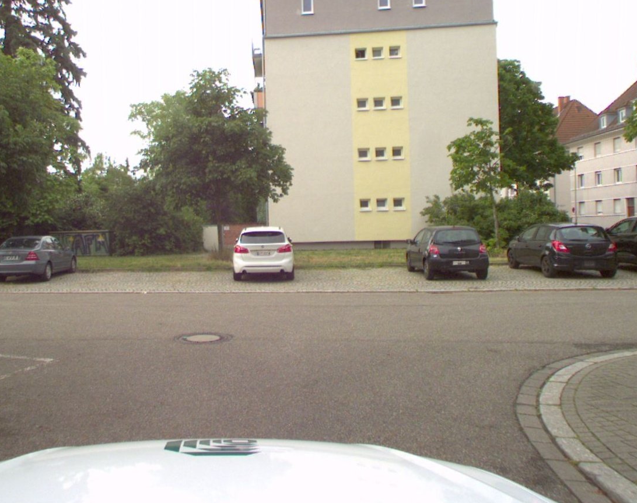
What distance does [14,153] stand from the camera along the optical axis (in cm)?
1676

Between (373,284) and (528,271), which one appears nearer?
(373,284)

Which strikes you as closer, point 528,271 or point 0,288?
point 0,288

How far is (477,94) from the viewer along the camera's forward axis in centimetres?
3243

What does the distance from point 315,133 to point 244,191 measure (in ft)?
35.1

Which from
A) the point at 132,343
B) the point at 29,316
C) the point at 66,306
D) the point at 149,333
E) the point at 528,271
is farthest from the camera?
the point at 528,271

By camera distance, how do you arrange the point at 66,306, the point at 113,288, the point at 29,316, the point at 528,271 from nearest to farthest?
the point at 29,316
the point at 66,306
the point at 113,288
the point at 528,271

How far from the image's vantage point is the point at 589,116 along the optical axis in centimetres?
7906

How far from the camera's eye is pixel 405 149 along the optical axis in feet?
106

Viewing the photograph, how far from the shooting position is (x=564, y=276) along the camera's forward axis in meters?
17.0

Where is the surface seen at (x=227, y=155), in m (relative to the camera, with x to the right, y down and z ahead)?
(-3.59, -3.65, 21.34)

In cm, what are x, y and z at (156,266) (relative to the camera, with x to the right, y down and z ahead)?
(-591, 57, 1980)

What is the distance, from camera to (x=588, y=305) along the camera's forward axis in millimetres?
10706

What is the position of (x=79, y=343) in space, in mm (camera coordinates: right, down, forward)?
(-3054, 1162, 6807)

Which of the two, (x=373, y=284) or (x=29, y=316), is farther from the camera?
(x=373, y=284)

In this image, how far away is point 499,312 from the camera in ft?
32.5

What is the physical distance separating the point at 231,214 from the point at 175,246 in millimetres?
45066

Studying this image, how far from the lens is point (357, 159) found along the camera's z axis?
32200 mm

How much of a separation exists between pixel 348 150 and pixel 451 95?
6120mm

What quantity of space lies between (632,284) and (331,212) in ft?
60.1

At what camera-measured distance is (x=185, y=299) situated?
445 inches

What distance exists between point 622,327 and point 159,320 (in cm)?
644

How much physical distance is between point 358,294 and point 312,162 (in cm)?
2000
